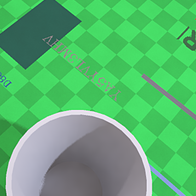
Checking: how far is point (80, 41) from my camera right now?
In this image, the depth of point (80, 41) is roughly 300 mm.
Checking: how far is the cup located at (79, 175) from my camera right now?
In this image, the depth of the cup located at (79, 175) is roughly 242 mm.
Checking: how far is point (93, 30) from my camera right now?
In this image, the depth of point (93, 30) is roughly 308 mm.
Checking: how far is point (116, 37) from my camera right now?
In this image, the depth of point (116, 37) is roughly 308 mm.
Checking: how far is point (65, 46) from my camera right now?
In this image, the depth of point (65, 46) is roughly 295 mm.
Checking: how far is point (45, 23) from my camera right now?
In this image, the depth of point (45, 23) is roughly 303 mm.
